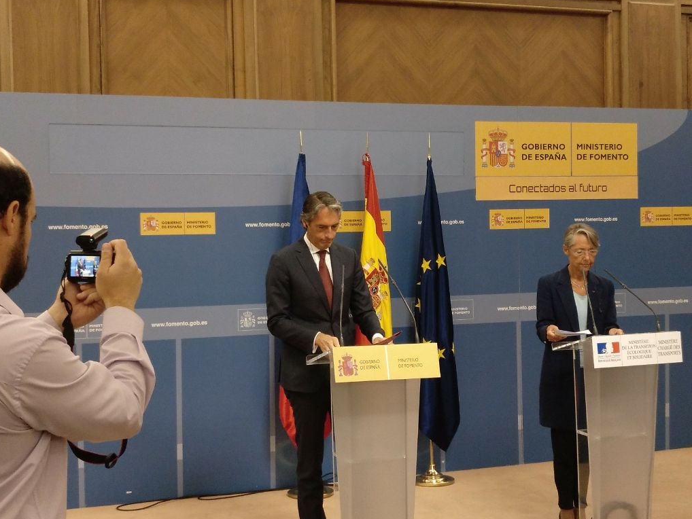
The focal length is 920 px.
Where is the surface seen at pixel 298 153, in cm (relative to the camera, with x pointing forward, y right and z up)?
(562, -29, 65)

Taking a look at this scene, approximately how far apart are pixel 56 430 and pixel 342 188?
434cm

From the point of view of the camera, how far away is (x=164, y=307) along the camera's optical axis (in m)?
5.38

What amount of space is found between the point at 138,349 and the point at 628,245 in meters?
5.26

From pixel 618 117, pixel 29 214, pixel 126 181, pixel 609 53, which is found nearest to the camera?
pixel 29 214

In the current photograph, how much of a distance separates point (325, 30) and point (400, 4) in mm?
654

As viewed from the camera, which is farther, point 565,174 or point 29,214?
point 565,174

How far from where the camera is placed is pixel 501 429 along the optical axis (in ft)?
19.7

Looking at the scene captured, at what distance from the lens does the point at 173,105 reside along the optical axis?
542 cm

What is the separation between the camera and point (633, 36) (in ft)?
24.5

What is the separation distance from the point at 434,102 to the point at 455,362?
2283mm

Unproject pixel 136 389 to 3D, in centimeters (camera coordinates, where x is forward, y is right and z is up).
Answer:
(151, -34, -21)

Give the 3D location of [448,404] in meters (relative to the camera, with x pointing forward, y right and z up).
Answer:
(5.71, 0.64, -0.91)

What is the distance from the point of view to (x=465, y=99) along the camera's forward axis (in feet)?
23.5

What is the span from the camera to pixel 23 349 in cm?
141

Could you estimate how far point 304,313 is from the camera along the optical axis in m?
4.38

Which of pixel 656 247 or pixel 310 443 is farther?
pixel 656 247

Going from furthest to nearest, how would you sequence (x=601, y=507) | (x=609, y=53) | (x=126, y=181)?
(x=609, y=53) > (x=126, y=181) > (x=601, y=507)

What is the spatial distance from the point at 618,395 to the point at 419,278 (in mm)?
1835

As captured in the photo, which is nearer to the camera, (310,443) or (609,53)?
(310,443)

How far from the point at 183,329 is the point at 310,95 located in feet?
7.15

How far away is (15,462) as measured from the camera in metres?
1.45

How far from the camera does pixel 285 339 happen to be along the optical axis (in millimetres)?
4228
